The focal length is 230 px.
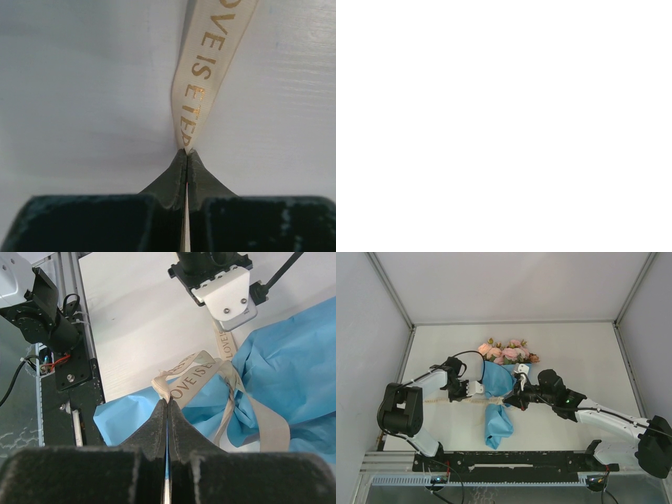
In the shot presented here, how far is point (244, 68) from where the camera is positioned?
0.11 m

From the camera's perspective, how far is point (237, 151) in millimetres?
145

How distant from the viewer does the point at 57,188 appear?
189 mm

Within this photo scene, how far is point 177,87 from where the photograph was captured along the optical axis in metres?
0.12

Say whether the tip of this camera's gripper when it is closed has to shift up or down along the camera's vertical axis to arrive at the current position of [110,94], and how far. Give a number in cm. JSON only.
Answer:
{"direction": "up", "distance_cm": 3.6}

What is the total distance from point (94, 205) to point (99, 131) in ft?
0.39

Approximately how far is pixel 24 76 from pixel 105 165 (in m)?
0.07

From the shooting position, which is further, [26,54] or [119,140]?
[119,140]

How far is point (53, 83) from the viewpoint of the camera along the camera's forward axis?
0.433 ft

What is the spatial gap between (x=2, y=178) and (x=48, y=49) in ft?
0.41

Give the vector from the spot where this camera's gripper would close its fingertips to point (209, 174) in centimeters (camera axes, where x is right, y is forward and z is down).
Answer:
(0.5, -5.1, 0.3)

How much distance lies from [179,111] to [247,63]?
0.04 meters

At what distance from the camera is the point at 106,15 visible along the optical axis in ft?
0.35

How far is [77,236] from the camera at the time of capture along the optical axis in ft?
0.10

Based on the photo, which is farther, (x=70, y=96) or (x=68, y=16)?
(x=70, y=96)

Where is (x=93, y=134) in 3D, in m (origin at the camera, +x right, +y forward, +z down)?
(-0.047, 0.151, 0.005)

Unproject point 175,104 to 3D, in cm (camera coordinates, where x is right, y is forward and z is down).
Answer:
(0.5, 12.9, -1.2)

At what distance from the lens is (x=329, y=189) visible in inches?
6.19

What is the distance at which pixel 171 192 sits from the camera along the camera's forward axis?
79 millimetres

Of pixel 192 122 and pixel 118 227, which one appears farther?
pixel 192 122

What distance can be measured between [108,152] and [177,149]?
47 mm

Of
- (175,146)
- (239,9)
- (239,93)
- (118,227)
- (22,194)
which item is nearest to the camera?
(118,227)

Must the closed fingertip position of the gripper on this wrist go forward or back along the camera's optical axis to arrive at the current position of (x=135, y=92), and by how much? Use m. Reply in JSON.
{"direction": "back", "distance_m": 0.020}

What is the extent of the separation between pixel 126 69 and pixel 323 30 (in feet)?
0.32

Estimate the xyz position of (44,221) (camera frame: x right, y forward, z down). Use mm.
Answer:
(-17, 33, 13)

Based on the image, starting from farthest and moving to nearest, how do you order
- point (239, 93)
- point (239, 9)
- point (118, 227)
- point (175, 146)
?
point (175, 146) → point (239, 93) → point (239, 9) → point (118, 227)

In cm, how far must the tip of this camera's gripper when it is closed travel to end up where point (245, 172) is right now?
4.5
